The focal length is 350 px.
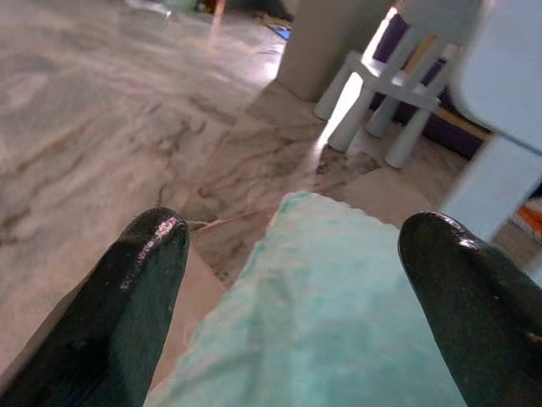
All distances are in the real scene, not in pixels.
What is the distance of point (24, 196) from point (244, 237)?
415 millimetres

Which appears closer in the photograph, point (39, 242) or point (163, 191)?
point (39, 242)

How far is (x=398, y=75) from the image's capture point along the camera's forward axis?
44.38 inches

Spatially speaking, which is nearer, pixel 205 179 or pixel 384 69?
pixel 205 179

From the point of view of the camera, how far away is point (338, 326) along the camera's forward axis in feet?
0.565

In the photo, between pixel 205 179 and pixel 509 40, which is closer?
pixel 509 40

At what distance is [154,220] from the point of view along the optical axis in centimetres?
8.9

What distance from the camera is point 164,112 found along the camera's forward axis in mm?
962

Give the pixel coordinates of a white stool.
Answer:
(381, 86)

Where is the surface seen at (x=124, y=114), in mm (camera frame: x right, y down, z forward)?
(-399, -240, 893)

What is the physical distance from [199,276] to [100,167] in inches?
13.42

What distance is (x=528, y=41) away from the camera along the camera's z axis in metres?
0.231

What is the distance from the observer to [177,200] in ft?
2.439

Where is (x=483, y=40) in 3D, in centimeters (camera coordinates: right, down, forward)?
(14.5, -11.6, 23.8)

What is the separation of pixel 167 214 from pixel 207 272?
1.860 ft

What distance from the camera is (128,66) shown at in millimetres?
1084

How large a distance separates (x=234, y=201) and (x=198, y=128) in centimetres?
28.6

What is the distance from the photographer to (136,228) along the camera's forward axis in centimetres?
8.5
